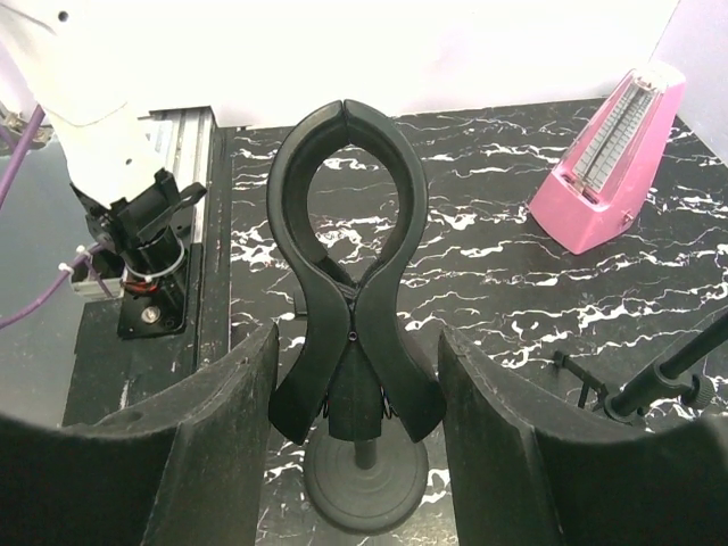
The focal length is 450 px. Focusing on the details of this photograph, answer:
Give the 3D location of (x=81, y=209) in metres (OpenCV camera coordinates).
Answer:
(-0.373, -0.089, 0.582)

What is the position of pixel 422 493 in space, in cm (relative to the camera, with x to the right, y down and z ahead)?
(5.0, 18.4, 37.9)

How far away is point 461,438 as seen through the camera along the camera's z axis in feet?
0.372

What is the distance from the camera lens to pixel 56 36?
28.1 cm

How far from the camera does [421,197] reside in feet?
0.410

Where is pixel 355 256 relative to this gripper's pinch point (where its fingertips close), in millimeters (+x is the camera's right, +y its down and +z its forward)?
(-9, -45, 388)

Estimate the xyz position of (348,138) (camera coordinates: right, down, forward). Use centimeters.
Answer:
(-0.5, -4.0, 12.7)

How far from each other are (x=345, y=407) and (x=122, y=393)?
38.7cm

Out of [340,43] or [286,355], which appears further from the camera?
[340,43]

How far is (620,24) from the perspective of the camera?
2.298ft

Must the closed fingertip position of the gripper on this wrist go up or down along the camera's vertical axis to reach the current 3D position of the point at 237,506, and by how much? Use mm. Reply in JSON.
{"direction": "down", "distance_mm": 30}

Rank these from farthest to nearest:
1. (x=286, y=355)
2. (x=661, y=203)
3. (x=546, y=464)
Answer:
1. (x=661, y=203)
2. (x=286, y=355)
3. (x=546, y=464)

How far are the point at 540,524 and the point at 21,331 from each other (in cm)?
57.1

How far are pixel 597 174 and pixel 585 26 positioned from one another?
0.360m

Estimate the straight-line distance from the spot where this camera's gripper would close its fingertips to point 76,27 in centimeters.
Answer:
29.5

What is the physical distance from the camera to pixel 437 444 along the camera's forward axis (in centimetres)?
40.8

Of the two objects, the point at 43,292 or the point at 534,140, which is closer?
the point at 43,292

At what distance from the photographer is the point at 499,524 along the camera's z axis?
82 mm

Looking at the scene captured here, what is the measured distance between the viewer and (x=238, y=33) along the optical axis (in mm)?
627

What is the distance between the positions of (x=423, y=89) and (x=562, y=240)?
0.360m

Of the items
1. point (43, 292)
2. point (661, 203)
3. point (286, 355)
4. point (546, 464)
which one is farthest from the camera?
point (661, 203)

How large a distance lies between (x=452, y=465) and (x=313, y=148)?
0.320 ft

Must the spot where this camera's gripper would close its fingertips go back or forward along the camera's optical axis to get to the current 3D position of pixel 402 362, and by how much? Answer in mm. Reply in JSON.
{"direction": "back", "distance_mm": 20}

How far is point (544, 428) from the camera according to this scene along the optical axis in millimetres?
67

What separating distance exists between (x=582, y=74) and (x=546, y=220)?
37.6cm

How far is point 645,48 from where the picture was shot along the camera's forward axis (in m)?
0.740
